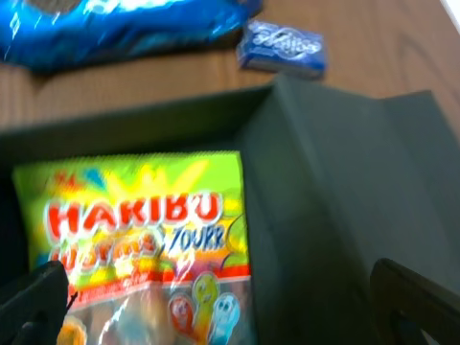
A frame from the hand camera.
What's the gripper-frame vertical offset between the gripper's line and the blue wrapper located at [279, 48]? 57 millimetres up.
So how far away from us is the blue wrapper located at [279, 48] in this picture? 265 millimetres.
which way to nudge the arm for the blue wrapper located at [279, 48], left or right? Right.
